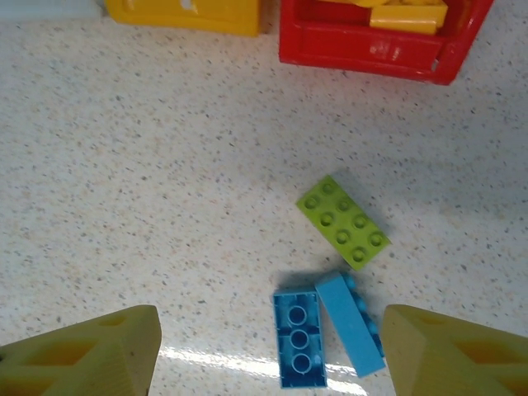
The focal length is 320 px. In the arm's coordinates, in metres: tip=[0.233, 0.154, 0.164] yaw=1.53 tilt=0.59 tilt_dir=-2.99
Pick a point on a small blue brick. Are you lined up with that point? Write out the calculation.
Small blue brick: at (356, 329)
Spot straight below the gripper: (294, 270)
Offset right in the picture ~ 0.040 m
Offset up in the picture ~ -0.034 m
Picture right, in the arm's axes = (cos(yaw), sin(yaw)) = (cos(1.53), sin(1.53)) = (0.041, 0.999)
Picture up, in the arm's axes = (-sin(yaw), cos(yaw)) = (-0.999, 0.041)
Move = offset right * picture right + offset up * picture up = 0.040 * (0.041, 0.999) + (-0.034) * (-0.999, 0.041) = (0.036, 0.039) m
New position = tip + move = (0.233, 0.154) + (0.036, 0.039) = (0.269, 0.193) m
Length of the move = sqrt(0.036**2 + 0.039**2) = 0.053 m
Lined up (within 0.02 m)? 0.053 >= 0.02, so no
